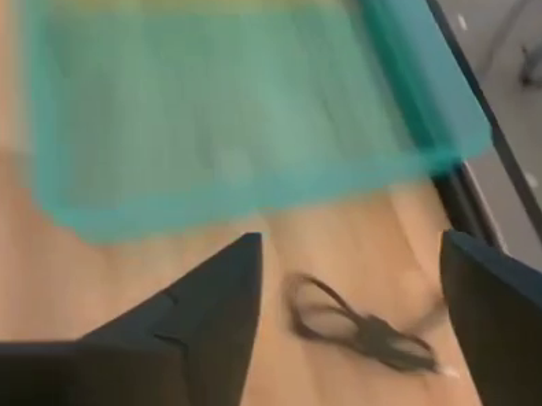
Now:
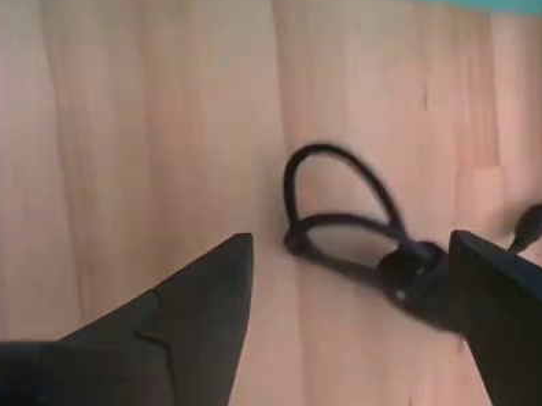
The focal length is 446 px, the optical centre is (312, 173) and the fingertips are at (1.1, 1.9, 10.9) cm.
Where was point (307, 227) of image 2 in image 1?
[302, 319]
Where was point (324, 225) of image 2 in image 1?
[309, 315]
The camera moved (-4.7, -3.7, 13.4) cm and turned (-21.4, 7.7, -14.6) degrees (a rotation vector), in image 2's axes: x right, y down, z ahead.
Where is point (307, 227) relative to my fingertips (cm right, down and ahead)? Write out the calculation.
Same point in image 1: (302, 319)
Lens distortion: small
With the camera's turn undone = (302, 319) rotated by (21.4, -7.7, 14.6) degrees = (229, 135)
Disparity in y = 135 - 227 = -92 px
Pixels from centre = 135 - 173 = -38 px
Depth = (focal length * move down - pixels from centre * move ahead) / disparity = (446 * (-3.7) - (-38) * 13.4) / (-92) = (-1650.2 - (-509.2)) / (-92) = -1141 / (-92) = 12.4 cm
Right of the camera = (x - centre x) * depth / focal length = (307 - 312) * 12.4 / 446 = -0.1 cm
Down from the camera = (y - centre y) * depth / focal length = (227 - 173) * 12.4 / 446 = 1.5 cm
Offset = (right, down, depth) - fingertips = (-0.1, 1.5, 12.4) - (1.1, 1.9, 10.9) = (-1.2, -0.4, 1.5) cm
Between the fingers? no
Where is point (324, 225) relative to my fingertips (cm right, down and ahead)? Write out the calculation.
Same point in image 1: (309, 315)
Lens distortion: small
With the camera's turn undone = (309, 315) rotated by (21.4, -7.7, 14.6) degrees = (236, 133)
Disparity in y = 133 - 225 = -92 px
Pixels from centre = 133 - 173 = -40 px
Depth = (focal length * move down - pixels from centre * move ahead) / disparity = (446 * (-3.7) - (-40) * 13.4) / (-92) = (-1650.2 - (-536)) / (-92) = -1114.2 / (-92) = 12.1 cm
Right of the camera = (x - centre x) * depth / focal length = (324 - 312) * 12.1 / 446 = 0.3 cm
Down from the camera = (y - centre y) * depth / focal length = (225 - 173) * 12.1 / 446 = 1.4 cm
Offset = (right, down, depth) - fingertips = (0.3, 1.4, 12.1) - (1.1, 1.9, 10.9) = (-0.8, -0.5, 1.2) cm
Between the fingers? maybe
